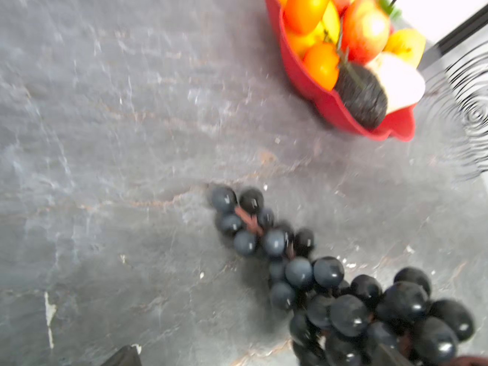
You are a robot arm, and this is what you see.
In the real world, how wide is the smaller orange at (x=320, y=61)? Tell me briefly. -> Something like 3.2 cm.
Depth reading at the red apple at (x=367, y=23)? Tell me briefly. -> 25.2 cm.
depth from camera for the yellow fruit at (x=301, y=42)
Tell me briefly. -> 23.4 cm from the camera.
